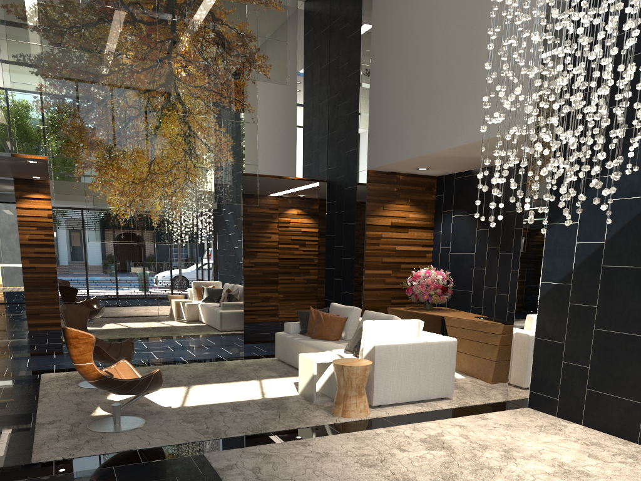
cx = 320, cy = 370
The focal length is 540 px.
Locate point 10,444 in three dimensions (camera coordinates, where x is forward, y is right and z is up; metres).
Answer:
(4.33, -2.49, -0.59)

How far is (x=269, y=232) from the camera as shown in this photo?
39.7 feet

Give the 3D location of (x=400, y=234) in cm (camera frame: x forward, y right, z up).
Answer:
(862, 127, 217)

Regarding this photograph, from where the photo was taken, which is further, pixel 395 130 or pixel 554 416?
pixel 395 130

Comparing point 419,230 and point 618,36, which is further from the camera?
point 419,230

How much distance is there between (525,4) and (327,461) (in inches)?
129

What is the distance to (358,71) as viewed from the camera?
26.7ft

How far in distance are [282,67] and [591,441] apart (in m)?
6.52

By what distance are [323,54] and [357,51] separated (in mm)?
997

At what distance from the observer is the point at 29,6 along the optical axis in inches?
250

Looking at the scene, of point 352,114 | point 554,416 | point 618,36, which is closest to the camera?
point 618,36

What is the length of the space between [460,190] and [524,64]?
4764 millimetres

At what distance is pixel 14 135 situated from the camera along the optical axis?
6.53 metres

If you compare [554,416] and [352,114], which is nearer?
[554,416]

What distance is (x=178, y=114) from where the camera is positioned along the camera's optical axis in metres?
7.28

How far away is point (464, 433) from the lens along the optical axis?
4.77 m

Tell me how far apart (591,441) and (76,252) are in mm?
7132

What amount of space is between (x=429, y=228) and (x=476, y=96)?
9.61ft

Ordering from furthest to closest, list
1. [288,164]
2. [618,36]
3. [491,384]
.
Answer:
[288,164] → [491,384] → [618,36]

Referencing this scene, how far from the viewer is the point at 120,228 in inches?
285

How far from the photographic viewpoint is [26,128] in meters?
6.57

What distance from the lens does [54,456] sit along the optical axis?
4058 mm

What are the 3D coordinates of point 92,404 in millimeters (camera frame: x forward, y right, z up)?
(5474, -2314, -345)
